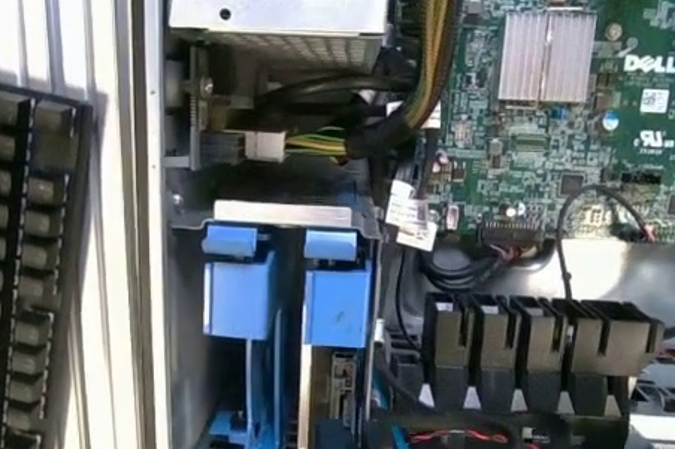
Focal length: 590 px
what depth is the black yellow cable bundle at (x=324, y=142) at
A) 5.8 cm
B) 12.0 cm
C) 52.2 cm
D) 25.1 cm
D) 25.1 cm
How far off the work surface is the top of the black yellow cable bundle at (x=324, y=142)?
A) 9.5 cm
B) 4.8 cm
A) 9.5 cm
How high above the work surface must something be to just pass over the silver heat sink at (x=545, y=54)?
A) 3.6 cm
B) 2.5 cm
B) 2.5 cm
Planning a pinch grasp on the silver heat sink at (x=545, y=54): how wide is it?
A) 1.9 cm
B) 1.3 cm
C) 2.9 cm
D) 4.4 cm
D) 4.4 cm
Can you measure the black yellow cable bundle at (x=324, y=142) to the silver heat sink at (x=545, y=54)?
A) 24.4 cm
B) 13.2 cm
B) 13.2 cm
